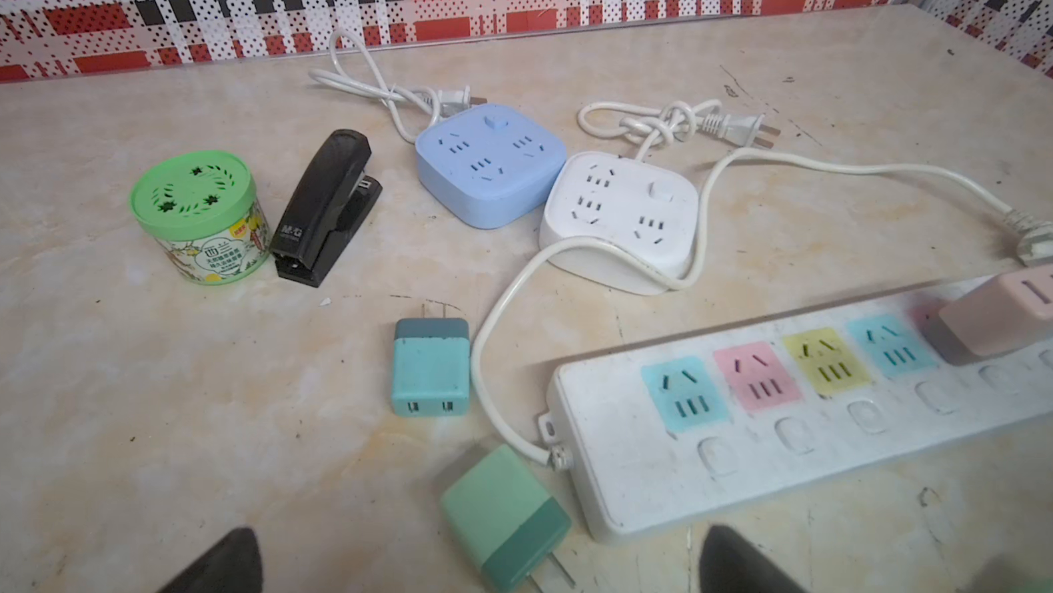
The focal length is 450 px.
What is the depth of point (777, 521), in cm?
22.1
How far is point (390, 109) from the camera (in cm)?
40.4
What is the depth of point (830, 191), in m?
0.371
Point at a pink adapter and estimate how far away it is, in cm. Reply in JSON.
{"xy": [1008, 311], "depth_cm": 21.2}
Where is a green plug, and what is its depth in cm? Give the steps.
Position in the image: (504, 519)
Endpoints: (478, 568), (557, 501)
Size in pixels = √((557 - 478)² + (568 - 501)²) = 104 px
Physical size ≈ 4.2 cm
Depth = focal length × physical size / size in pixels = 450 × 4.2 / 104 = 18.2 cm
